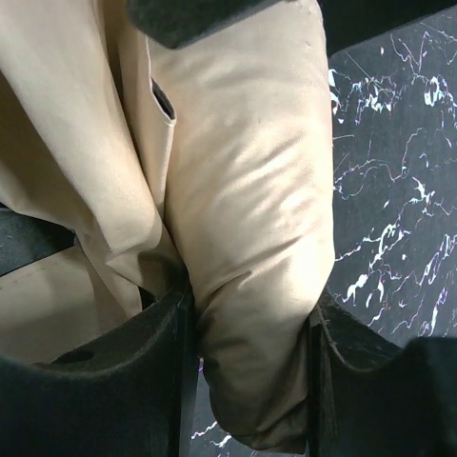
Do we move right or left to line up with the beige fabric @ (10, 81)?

left

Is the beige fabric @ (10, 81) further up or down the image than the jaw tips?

up

